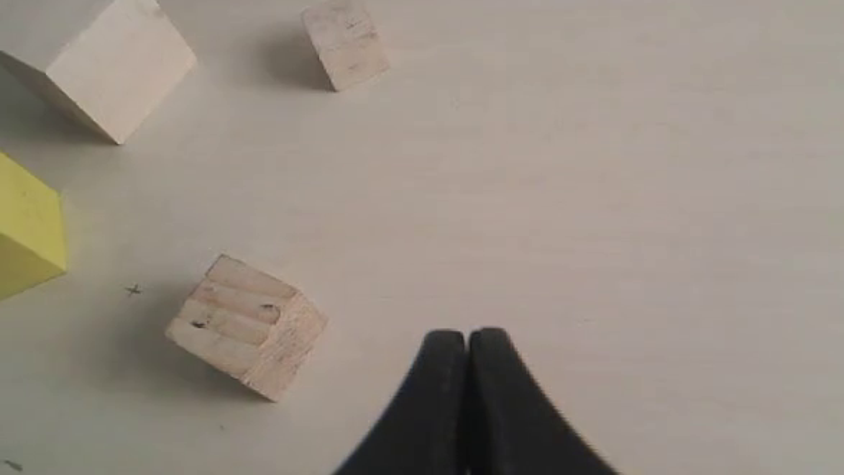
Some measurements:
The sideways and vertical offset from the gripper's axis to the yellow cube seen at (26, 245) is 0.242 meters left and 0.099 meters down.
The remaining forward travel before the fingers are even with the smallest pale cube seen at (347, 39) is 0.347 meters.
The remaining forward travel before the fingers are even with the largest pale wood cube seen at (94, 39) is 0.336 meters.
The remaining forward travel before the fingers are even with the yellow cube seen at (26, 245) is 0.269 meters.
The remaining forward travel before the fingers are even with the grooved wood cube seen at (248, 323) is 0.202 meters.
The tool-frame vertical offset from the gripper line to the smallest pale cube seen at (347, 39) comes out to 0.004 meters up.
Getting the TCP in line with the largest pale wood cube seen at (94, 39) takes 0.217 meters left and 0.006 meters up.
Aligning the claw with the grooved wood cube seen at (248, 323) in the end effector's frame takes 0.102 meters left and 0.110 meters down.
